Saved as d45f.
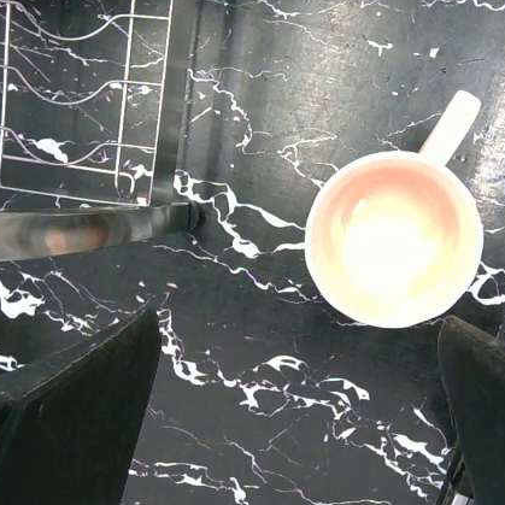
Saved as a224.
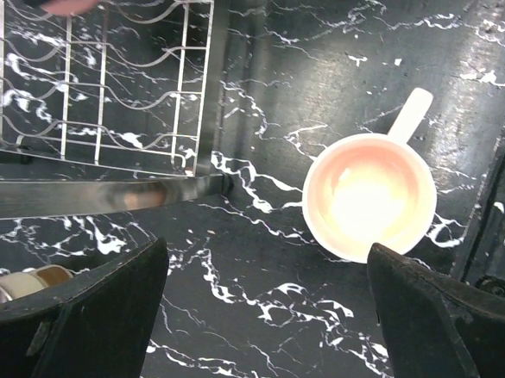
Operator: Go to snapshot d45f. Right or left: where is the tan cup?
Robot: Right.
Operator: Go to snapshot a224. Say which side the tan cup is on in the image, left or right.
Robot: Right.
